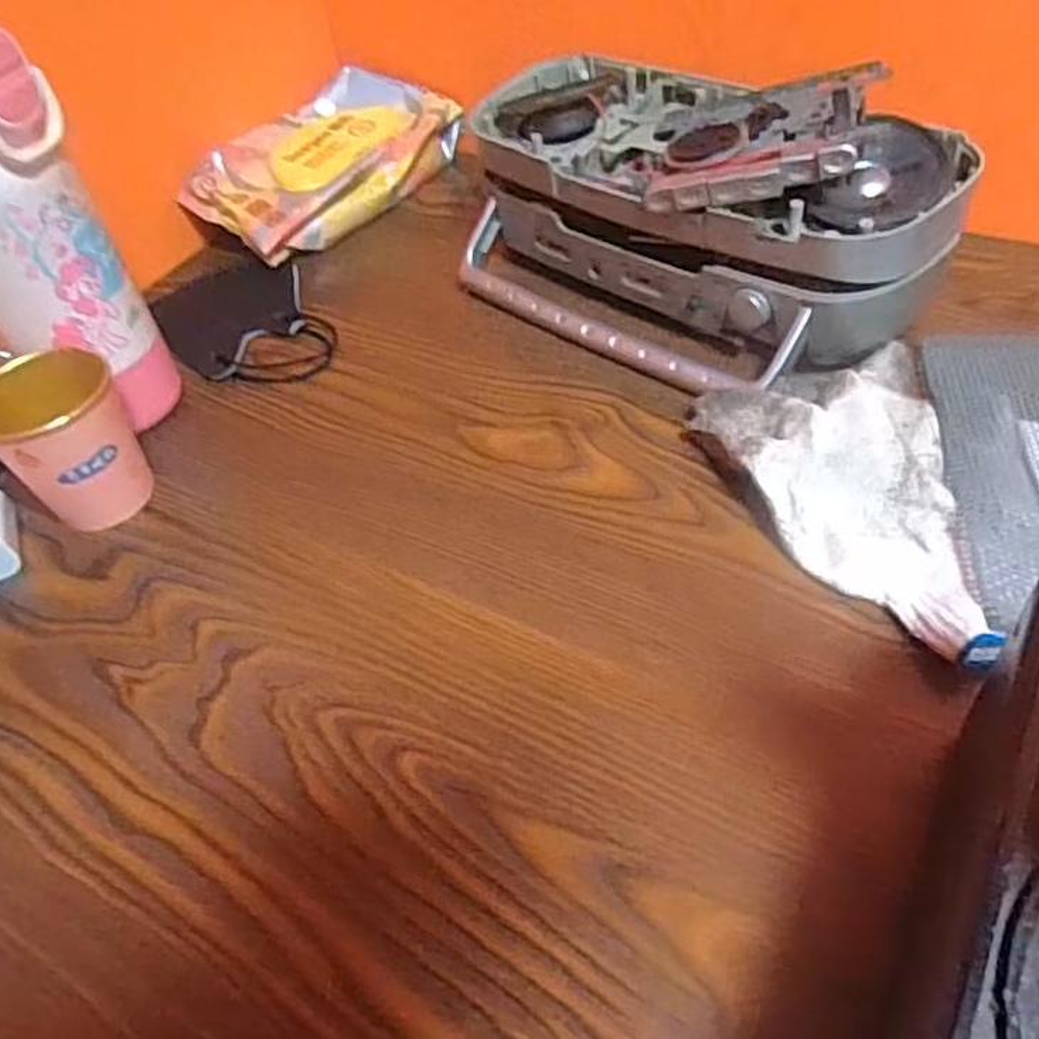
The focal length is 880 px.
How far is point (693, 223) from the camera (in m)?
0.439
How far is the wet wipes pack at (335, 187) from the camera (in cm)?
63.7
